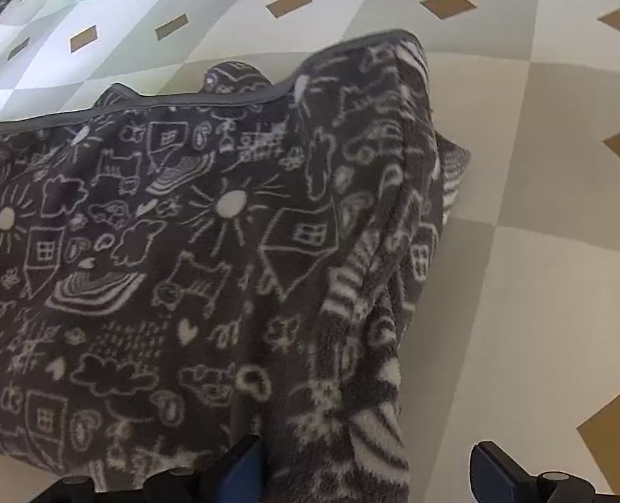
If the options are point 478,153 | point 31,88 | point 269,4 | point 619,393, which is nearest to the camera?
point 619,393

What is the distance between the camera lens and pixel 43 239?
10.75 inches

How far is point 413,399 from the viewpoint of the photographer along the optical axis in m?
0.191

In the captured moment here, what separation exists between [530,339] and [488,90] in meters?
0.186

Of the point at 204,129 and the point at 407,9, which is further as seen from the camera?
the point at 407,9

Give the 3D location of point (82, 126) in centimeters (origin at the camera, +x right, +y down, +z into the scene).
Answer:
(-15.9, -9.2, 31.1)

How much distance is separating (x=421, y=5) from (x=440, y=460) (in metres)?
0.400

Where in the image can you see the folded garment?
(182, 267)

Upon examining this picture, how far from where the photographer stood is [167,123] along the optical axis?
0.291 meters

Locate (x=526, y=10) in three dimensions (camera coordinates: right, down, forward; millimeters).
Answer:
(184, -228, 374)

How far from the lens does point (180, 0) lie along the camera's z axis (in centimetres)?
59.1

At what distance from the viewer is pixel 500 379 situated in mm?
186

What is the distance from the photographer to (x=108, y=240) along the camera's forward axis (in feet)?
0.847

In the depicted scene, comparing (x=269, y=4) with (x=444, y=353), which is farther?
(x=269, y=4)

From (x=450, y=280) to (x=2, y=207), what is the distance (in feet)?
0.962

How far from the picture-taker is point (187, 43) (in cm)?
49.4

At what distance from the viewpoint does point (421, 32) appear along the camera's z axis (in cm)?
38.1

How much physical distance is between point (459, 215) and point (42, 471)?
0.834 ft
